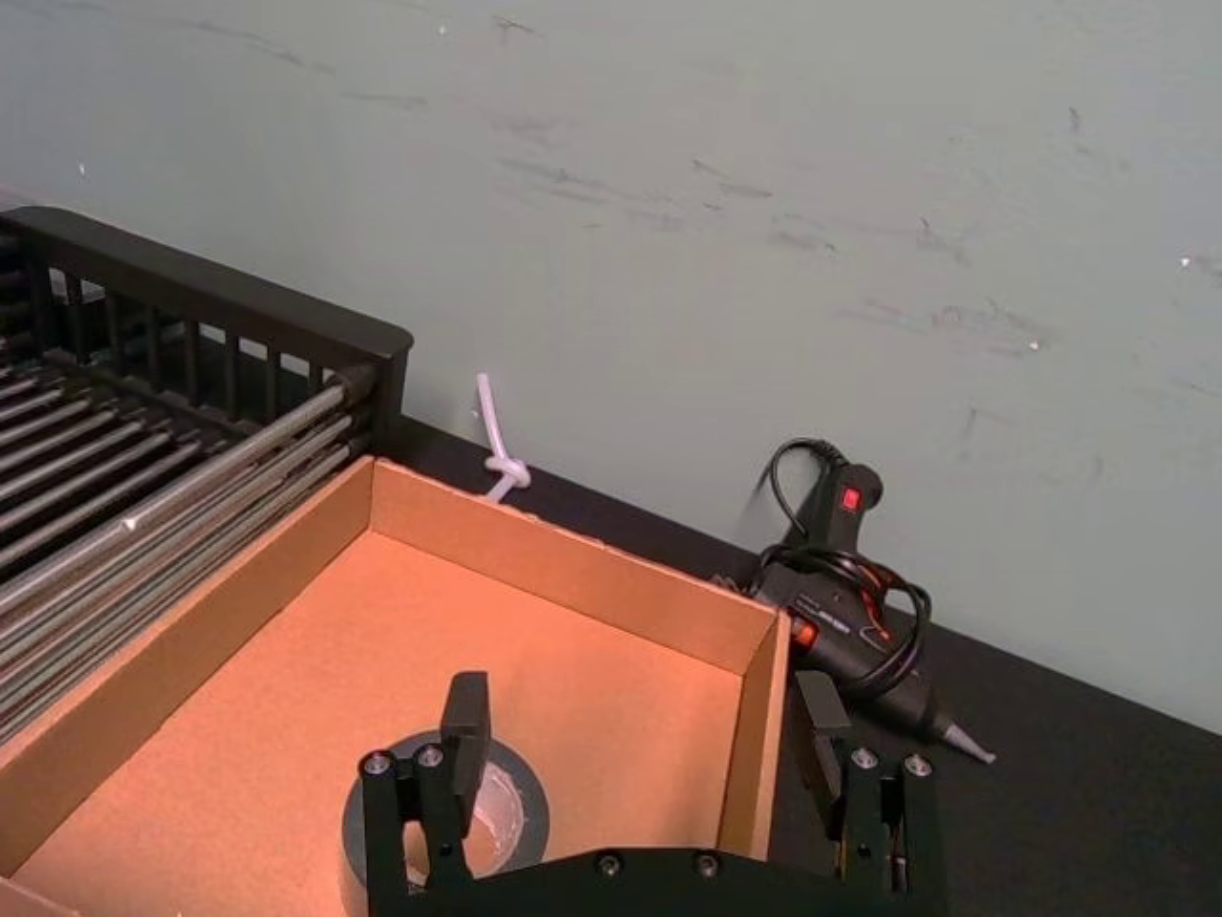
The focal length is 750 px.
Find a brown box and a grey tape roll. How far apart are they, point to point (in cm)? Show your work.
Brown box: at (184, 782), depth ≈ 23.3 cm
Grey tape roll: at (531, 841), depth ≈ 21.4 cm
Gap across the image ≈ 11.1 cm
Depth gap = 23.3 - 21.4 = 1.9 cm
Distance = √(gap across the image² + depth gap²) = √(11.1² + 1.9²) = 11.3 cm
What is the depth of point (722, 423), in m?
0.396
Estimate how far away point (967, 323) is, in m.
0.339
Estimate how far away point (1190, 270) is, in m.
0.304
